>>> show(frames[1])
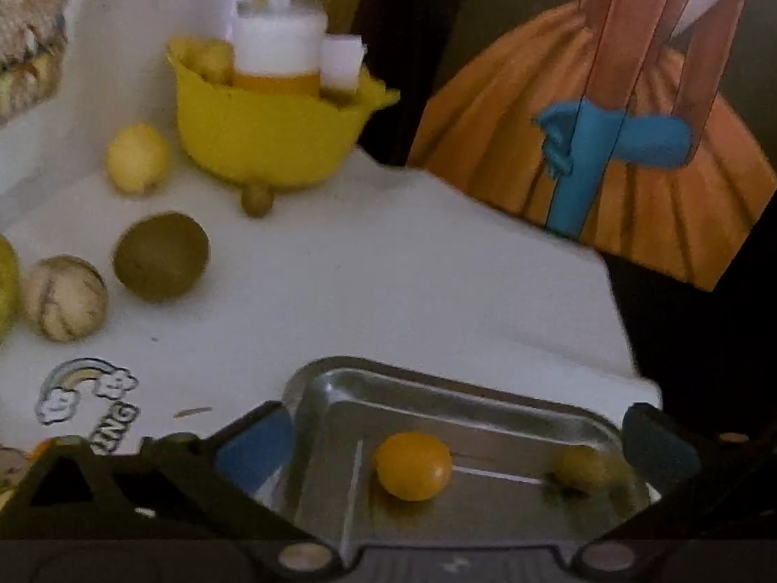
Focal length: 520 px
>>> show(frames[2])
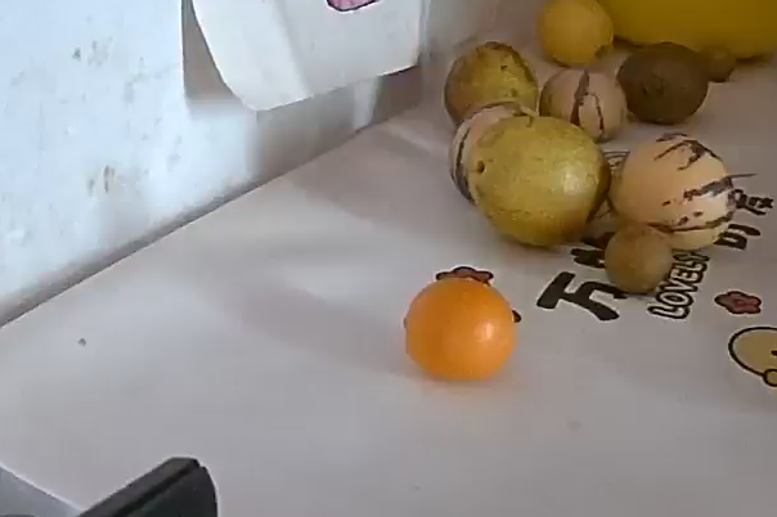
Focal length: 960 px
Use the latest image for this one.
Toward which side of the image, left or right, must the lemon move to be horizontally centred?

Left.

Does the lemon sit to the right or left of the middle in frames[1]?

Left.

